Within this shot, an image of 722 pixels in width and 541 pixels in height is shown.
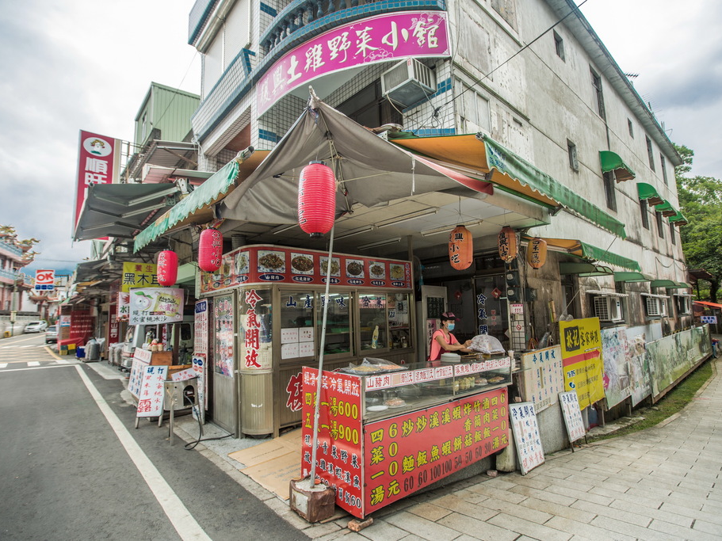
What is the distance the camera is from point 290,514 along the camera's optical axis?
381 centimetres

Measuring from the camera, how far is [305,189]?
3.57m

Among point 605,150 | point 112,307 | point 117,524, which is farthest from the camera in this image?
point 112,307

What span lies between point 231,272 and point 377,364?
3.32 m

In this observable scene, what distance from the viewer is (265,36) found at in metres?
8.71

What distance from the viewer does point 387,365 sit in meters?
4.94

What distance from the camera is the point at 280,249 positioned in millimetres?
6427

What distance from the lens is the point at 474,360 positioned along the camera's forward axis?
17.9 ft

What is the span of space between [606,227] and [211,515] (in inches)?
321

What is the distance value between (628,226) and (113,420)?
18868mm

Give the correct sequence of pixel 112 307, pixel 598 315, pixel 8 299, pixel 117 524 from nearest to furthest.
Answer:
pixel 117 524 → pixel 598 315 → pixel 112 307 → pixel 8 299

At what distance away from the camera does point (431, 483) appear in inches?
162

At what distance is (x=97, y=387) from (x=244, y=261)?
8.66 metres

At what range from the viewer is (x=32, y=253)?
164ft

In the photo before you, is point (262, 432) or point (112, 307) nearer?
point (262, 432)

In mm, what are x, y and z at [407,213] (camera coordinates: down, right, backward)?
(-991, 808, -6297)

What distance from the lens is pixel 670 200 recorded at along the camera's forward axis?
882 inches

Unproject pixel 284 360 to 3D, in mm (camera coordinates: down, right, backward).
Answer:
(1602, -1353, -6373)

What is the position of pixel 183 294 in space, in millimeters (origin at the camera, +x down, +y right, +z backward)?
(582, -4329, -8733)

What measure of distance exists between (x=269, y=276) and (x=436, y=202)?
3.06 m

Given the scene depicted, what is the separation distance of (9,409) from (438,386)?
10.1m

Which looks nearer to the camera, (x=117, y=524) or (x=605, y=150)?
(x=117, y=524)

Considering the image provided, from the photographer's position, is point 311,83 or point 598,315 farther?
point 598,315
